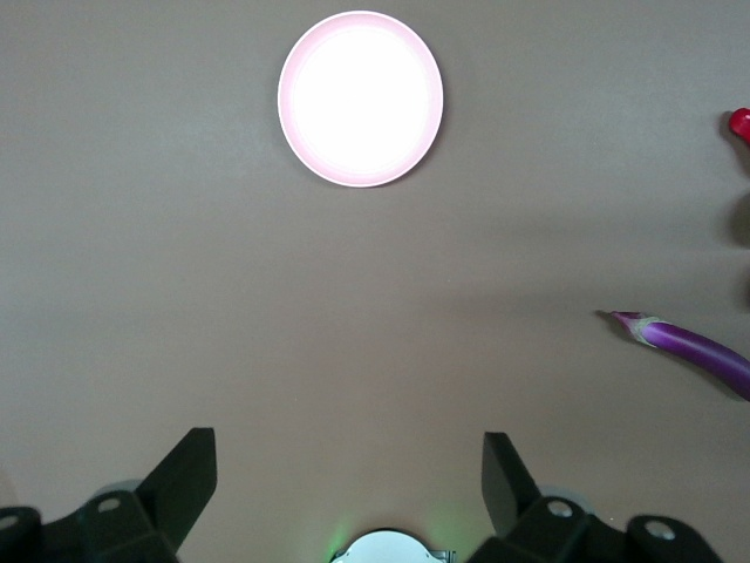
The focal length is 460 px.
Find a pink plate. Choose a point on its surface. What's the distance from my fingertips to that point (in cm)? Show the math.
Where the fingertips would meet: pixel (350, 458), depth: about 16.4 cm
Pink plate: pixel (360, 87), depth: about 55.2 cm
Ahead = object depth - fingertip depth = 55.2 - 16.4 = 38.8 cm
Right of the fingertips: about -1.2 cm
Down from the fingertips: about -30.5 cm
Total distance = sqrt(ahead^2 + right^2 + down^2) = sqrt(38.8^2 + (-1.2)^2 + (-30.5)^2) = 49.4 cm
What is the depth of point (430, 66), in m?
0.531
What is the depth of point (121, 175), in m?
0.599
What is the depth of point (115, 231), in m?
0.618
